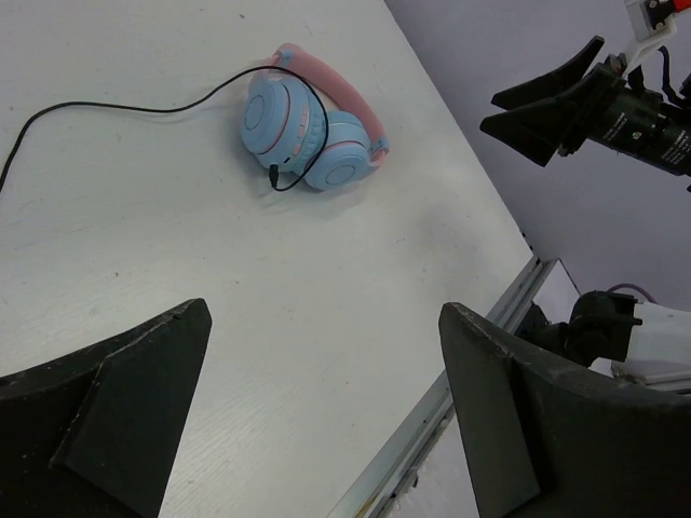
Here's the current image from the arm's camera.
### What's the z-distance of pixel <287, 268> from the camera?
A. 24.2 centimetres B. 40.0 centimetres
B. 40.0 centimetres

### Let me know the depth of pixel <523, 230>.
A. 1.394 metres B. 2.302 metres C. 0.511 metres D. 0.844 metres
D. 0.844 metres

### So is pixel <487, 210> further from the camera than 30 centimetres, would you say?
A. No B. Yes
B. Yes

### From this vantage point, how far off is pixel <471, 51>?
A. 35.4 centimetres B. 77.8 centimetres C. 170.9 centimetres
B. 77.8 centimetres

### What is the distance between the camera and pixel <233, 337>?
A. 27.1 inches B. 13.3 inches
B. 13.3 inches

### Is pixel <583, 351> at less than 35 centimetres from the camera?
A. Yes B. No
B. No

